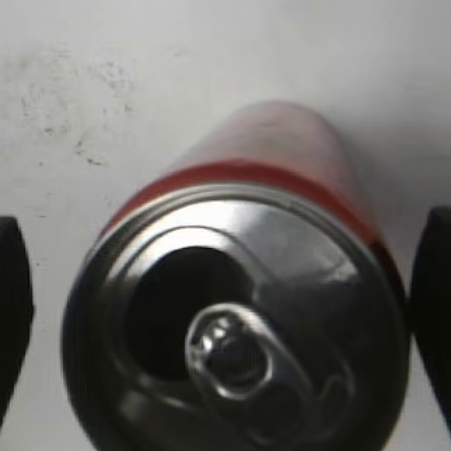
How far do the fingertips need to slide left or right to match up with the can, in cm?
0.2 cm to the right
